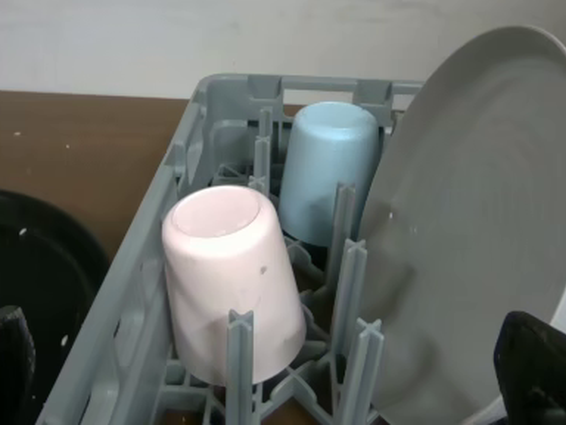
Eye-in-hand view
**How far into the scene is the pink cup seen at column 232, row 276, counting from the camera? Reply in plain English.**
The distance between the lens and the pink cup seen at column 232, row 276 is 0.222 meters.

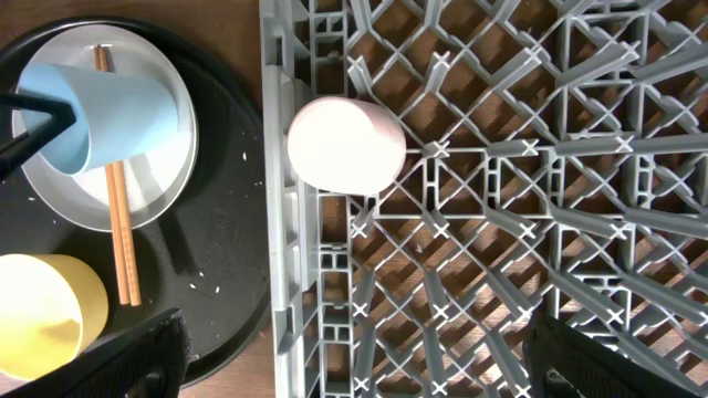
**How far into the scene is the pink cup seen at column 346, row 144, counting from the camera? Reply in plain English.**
The distance between the lens and the pink cup seen at column 346, row 144 is 0.217 meters.

